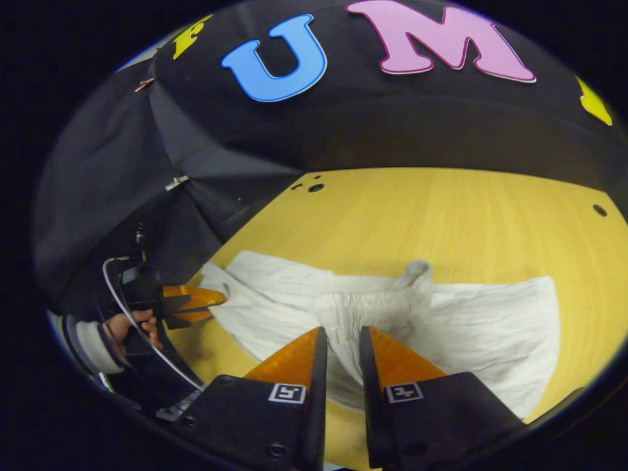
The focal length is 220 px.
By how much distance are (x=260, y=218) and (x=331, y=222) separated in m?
0.30

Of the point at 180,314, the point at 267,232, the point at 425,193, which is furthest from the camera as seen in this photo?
the point at 267,232

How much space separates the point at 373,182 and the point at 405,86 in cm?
33.0

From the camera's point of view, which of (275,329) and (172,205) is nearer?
(275,329)

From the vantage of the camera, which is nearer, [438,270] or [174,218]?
[438,270]

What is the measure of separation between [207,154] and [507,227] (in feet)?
3.33

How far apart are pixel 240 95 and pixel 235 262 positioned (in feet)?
1.94

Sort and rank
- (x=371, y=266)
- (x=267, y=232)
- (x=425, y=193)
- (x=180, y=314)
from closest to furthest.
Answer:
(x=180, y=314), (x=371, y=266), (x=425, y=193), (x=267, y=232)

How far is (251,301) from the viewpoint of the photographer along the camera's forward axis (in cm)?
32.8

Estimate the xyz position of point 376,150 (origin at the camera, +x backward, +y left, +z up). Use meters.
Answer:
(-0.552, -0.176, 0.287)

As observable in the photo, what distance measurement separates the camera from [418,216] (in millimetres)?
386

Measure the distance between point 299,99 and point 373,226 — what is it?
1.495 feet

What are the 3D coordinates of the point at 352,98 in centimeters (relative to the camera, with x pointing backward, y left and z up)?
(-42.9, -8.5, 40.5)

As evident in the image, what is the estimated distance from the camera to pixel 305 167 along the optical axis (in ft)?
2.33

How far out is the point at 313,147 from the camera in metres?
0.62

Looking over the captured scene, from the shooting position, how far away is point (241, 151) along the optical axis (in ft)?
2.35

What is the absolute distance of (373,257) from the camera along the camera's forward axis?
347mm

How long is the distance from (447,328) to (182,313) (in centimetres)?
34.7

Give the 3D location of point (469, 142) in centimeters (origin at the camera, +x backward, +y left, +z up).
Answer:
(-37.7, -38.5, 28.0)

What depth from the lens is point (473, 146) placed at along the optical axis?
38.0 cm

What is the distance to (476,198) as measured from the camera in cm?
35.7

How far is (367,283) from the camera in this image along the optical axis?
11.01 inches

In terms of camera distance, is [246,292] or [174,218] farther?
[174,218]
